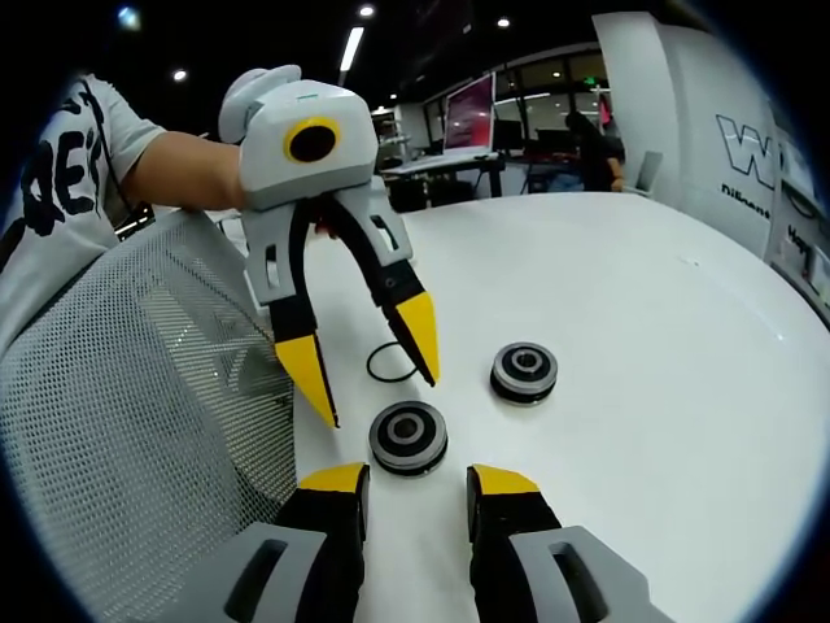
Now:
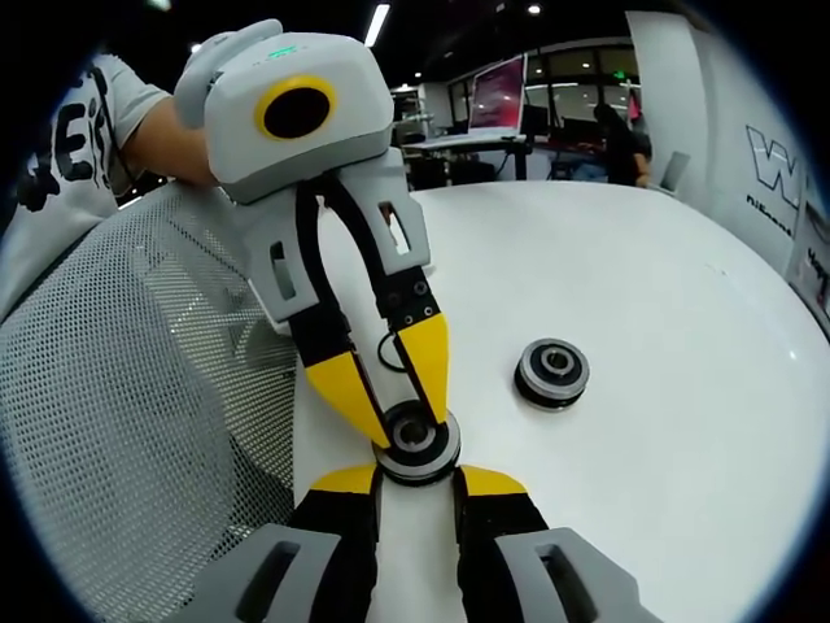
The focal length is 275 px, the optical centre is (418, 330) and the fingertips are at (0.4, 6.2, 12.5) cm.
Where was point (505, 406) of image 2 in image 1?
[482, 403]
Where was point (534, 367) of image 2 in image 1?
[506, 368]
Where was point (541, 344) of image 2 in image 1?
[511, 348]
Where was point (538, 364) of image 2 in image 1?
[510, 365]
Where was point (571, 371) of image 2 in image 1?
[540, 368]
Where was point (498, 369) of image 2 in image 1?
[475, 372]
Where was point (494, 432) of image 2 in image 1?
[475, 427]
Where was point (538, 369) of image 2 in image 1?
[510, 369]
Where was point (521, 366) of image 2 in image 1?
[495, 368]
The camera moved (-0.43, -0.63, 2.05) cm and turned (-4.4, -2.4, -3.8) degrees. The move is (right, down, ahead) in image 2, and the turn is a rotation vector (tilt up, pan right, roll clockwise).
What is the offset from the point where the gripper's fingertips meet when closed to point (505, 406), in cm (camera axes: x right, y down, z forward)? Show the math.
Same point in image 1: (482, 403)
Lens distortion: small
With the camera's turn undone = (482, 403) rotated by (4.4, 2.4, 3.8) degrees = (489, 386)
Shift in y = 386 - 406 = -20 px
Pixels from centre = 386 - 330 = 56 px
Depth = (focal length × move down - pixels from centre × move ahead) / shift = (275 × (-0.63) - 56 × 2.05) / (-20) = (-173.25 - 114.8) / (-20) = -288.05 / (-20) = 14.4 cm
Right of the camera ≈ 4.8 cm
Down from the camera ≈ 4.3 cm
Offset = (right, down, depth) - fingertips = (4.8, 4.3, 14.4) - (0.4, 6.2, 12.5) = (4.4, -1.9, 1.9) cm
Between the fingers? no
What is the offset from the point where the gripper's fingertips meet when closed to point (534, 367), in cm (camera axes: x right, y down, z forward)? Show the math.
Same point in image 1: (506, 368)
Lens distortion: too large to triangulate
Depth by eye ≈ 13.9 cm
Right of the camera ≈ 6.3 cm
Down from the camera ≈ 2.0 cm
Offset = (right, down, depth) - fingertips = (6.3, 2.0, 13.9) - (0.4, 6.2, 12.5) = (5.9, -4.2, 1.4) cm
Between the fingers? no
